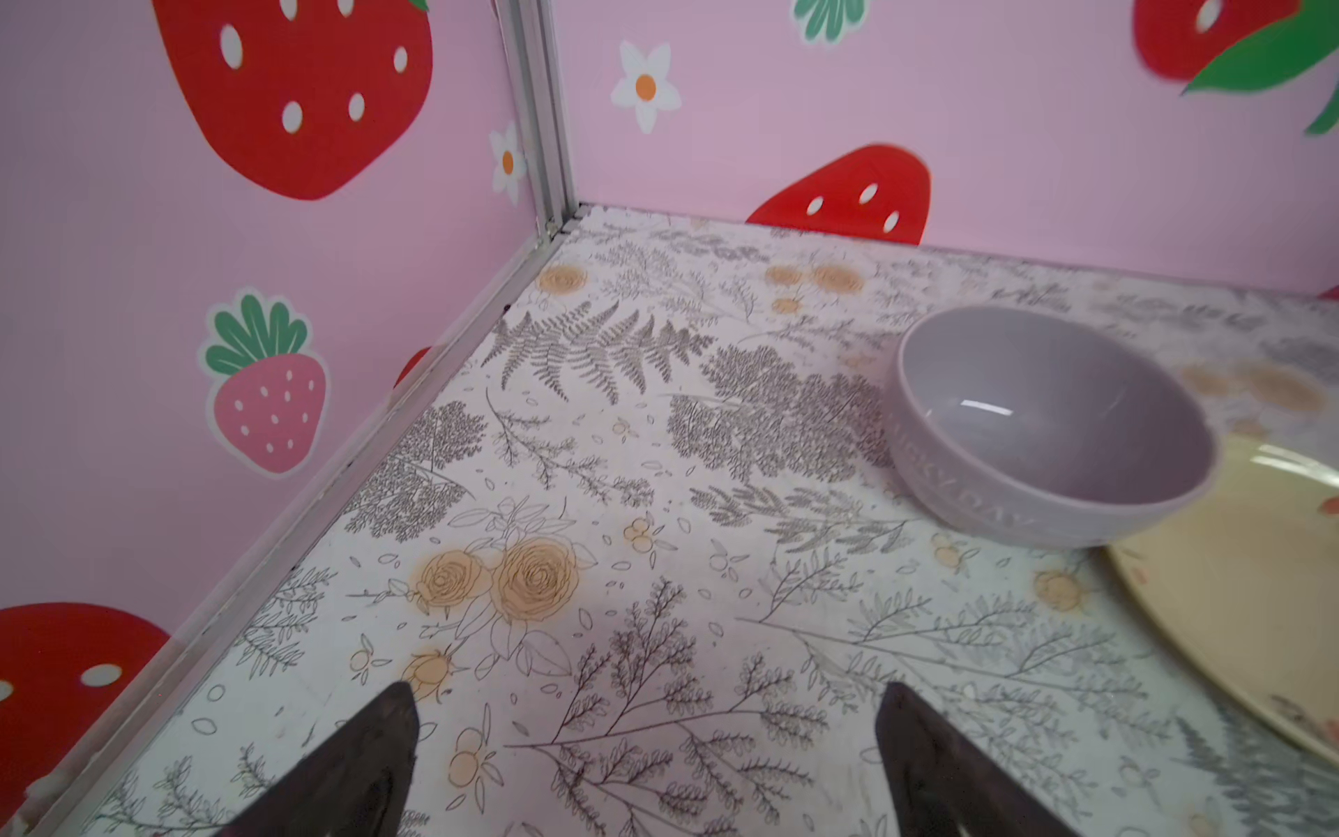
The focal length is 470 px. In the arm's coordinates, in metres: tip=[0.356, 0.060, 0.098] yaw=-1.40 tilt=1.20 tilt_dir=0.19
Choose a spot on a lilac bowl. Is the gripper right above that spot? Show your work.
Lilac bowl: pixel (1050, 427)
Spot straight below the gripper: (666, 776)
Offset right in the image ≈ 0.206 m
Offset up in the image ≈ 0.140 m
Image right, in the arm's axes = (cos(yaw), sin(yaw)) = (cos(-1.40), sin(-1.40)) = (0.170, -0.985)
Image up, in the arm's axes = (-sin(yaw), cos(yaw)) = (0.985, 0.170)
Move = offset right · image right + offset up · image up = 0.206 · (0.170, -0.985) + 0.140 · (0.985, 0.170) = (0.173, -0.179) m
Goal = tip + move = (0.356, 0.060) + (0.173, -0.179) = (0.529, -0.119) m
Distance to move = √(0.173² + (-0.179)²) = 0.249 m
Lined up (within 0.02 m)? 0.249 ≥ 0.02, so no
